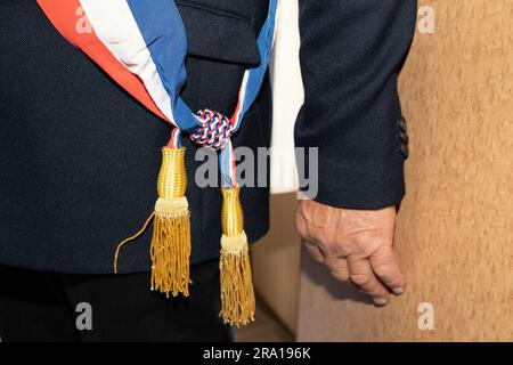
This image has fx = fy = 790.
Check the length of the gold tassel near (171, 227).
It's 15.0 centimeters long.
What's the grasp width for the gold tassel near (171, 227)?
My estimate is 3.6 centimeters.
